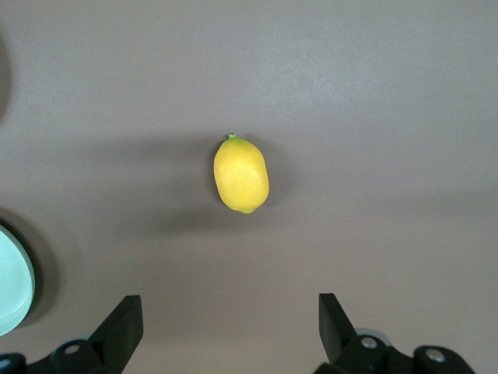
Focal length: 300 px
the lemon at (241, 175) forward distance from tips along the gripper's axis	16.7 cm
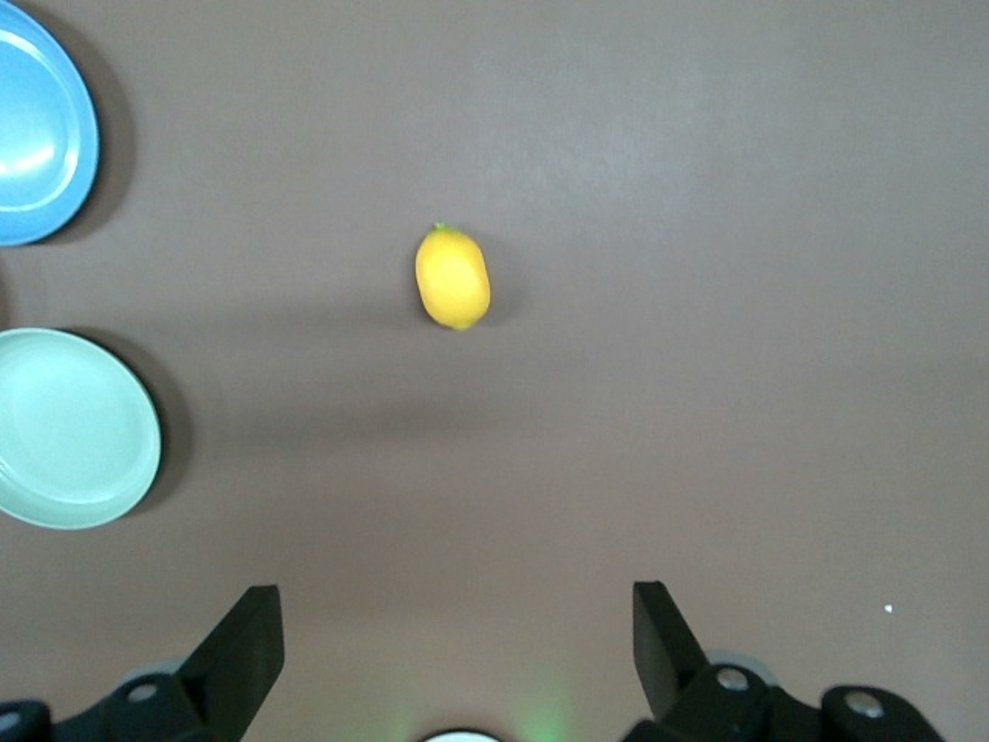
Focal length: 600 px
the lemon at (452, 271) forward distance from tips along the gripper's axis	34.1 cm
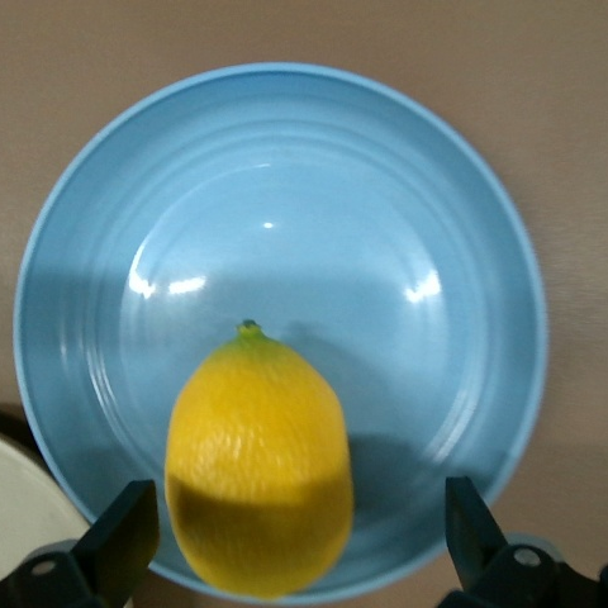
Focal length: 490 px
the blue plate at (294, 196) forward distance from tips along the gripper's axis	4.7 cm
